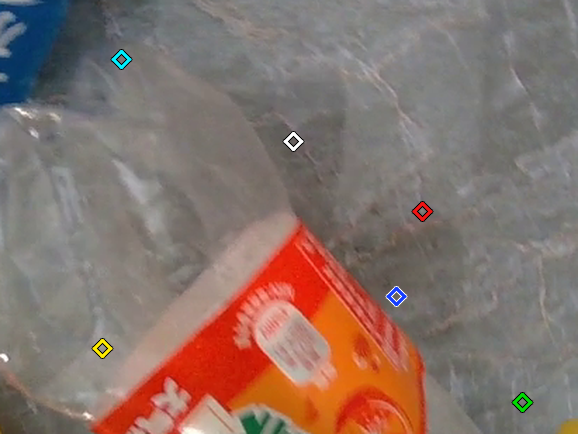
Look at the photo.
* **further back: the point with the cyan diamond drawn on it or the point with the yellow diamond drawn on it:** The point with the cyan diamond drawn on it
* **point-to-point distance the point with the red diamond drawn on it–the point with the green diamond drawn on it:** 59 mm
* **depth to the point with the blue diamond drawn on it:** 141 mm
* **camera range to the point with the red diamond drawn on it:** 138 mm
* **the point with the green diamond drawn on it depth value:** 146 mm
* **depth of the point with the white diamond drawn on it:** 135 mm
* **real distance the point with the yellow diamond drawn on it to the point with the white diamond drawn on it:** 68 mm
